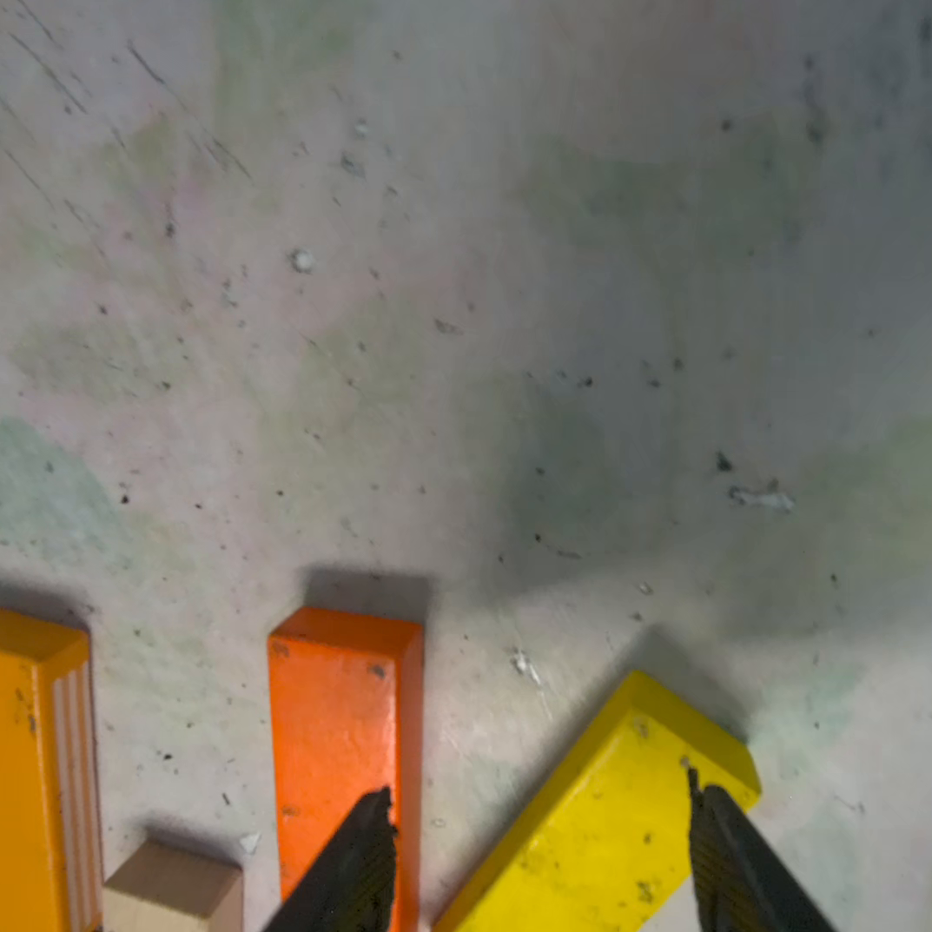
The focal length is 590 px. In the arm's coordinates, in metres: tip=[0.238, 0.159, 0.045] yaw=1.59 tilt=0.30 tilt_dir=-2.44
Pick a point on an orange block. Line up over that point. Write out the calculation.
Orange block: pixel (341, 715)
Spot straight below the gripper: (559, 694)
Offset right in the image ≈ -0.043 m
Offset up in the image ≈ -0.001 m
Image right, in the arm's axes = (cos(yaw), sin(yaw)) = (cos(1.59), sin(1.59)) = (-0.019, 1.000)
Image up, in the arm's axes = (-sin(yaw), cos(yaw)) = (-1.000, -0.019)
Move = offset right · image right + offset up · image up = -0.043 · (-0.019, 1.000) + (-0.001) · (-1.000, -0.019) = (0.002, -0.043) m
New position = tip + move = (0.238, 0.159) + (0.002, -0.043) = (0.240, 0.116) m
Distance to move = √(0.002² + (-0.043)²) = 0.043 m
Lined up before moving (within 0.02 m)? 0.043 ≥ 0.02, so no
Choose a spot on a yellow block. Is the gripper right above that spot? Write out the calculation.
Yellow block: pixel (591, 843)
Spot straight below the gripper: (559, 694)
Offset right in the image ≈ 0.009 m
Offset up in the image ≈ -0.022 m
Image right, in the arm's axes = (cos(yaw), sin(yaw)) = (cos(1.59), sin(1.59)) = (-0.019, 1.000)
Image up, in the arm's axes = (-sin(yaw), cos(yaw)) = (-1.000, -0.019)
Move = offset right · image right + offset up · image up = 0.009 · (-0.019, 1.000) + (-0.022) · (-1.000, -0.019) = (0.022, 0.009) m
New position = tip + move = (0.238, 0.159) + (0.022, 0.009) = (0.260, 0.168) m
Distance to move = √(0.022² + 0.009²) = 0.024 m
Lined up (within 0.02 m)? 0.024 ≥ 0.02, so no
